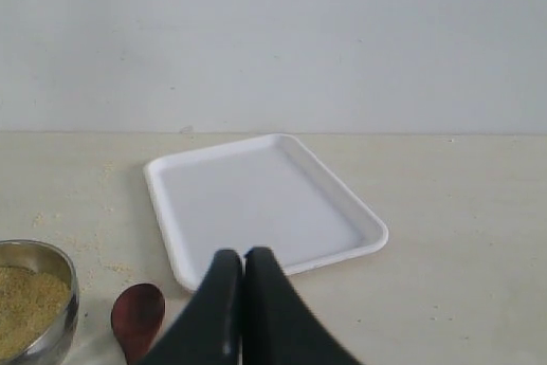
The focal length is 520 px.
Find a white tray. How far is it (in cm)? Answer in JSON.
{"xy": [242, 195], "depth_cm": 56.7}
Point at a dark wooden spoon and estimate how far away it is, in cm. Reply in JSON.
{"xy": [137, 316], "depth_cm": 40.0}
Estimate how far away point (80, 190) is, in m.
0.598
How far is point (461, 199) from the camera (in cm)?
53.6
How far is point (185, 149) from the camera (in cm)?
68.2
